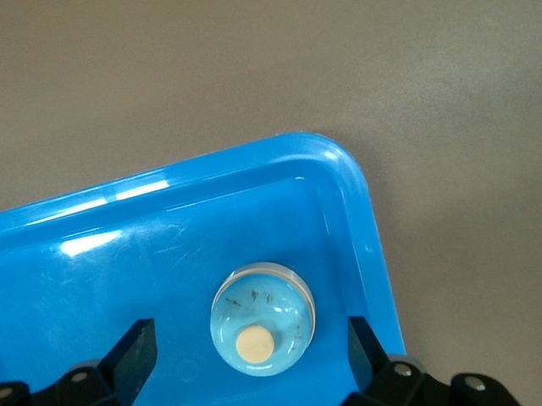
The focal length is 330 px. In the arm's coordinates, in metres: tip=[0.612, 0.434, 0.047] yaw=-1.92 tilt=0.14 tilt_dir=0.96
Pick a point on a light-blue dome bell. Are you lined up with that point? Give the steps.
Light-blue dome bell: at (262, 317)
Going straight down, the gripper lands at: (254, 316)
Gap right in the picture ≈ 0.005 m
Gap up in the picture ≈ -0.001 m
Picture right, in the arm's axes = (cos(yaw), sin(yaw)) = (cos(-1.92), sin(-1.92)) = (-0.342, -0.940)
Picture up, in the arm's axes = (-sin(yaw), cos(yaw)) = (0.940, -0.342)
Move = gap right * picture right + gap up * picture up = 0.005 * (-0.342, -0.940) + (-0.001) * (0.940, -0.342) = (-0.003, -0.004) m
Goal = tip + move = (0.612, 0.434) + (-0.003, -0.004) = (0.609, 0.430) m
Distance to move = sqrt((-0.003)^2 + (-0.004)^2) = 0.005 m
Lined up (within 0.02 m)? 0.005 < 0.02, so yes
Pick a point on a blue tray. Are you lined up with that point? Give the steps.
Blue tray: at (169, 236)
Going straight down, the gripper lands at: (254, 316)
Gap right in the picture ≈ -0.062 m
Gap up in the picture ≈ 0.035 m
Picture right, in the arm's axes = (cos(yaw), sin(yaw)) = (cos(-1.92), sin(-1.92)) = (-0.342, -0.940)
Picture up, in the arm's axes = (-sin(yaw), cos(yaw)) = (0.940, -0.342)
Move = gap right * picture right + gap up * picture up = -0.062 * (-0.342, -0.940) + 0.035 * (0.940, -0.342) = (0.054, 0.046) m
Goal = tip + move = (0.612, 0.434) + (0.054, 0.046) = (0.666, 0.480) m
Distance to move = sqrt(0.054^2 + 0.046^2) = 0.071 m
Lined up (within 0.02 m)? 0.071 >= 0.02, so no
